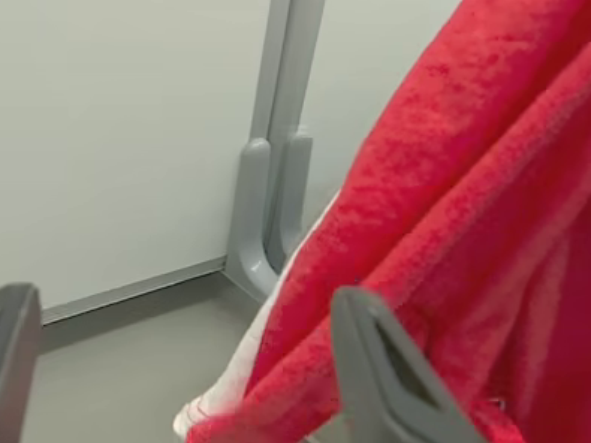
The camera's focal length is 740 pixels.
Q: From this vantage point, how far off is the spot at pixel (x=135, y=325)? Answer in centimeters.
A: 88 centimeters
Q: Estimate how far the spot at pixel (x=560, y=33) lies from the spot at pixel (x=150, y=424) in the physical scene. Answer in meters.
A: 0.65 meters
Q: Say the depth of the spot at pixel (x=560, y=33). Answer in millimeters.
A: 192 millimeters
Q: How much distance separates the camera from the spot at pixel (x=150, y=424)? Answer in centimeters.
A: 75 centimeters
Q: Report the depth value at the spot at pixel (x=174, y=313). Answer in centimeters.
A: 92 centimeters
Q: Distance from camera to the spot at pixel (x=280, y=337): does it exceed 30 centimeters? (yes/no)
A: no
